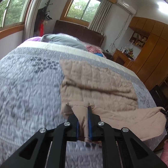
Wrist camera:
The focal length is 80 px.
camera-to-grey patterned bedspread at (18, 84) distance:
24 cm
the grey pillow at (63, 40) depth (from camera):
92 cm
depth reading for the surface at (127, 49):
267 cm
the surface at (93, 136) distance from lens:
7 cm
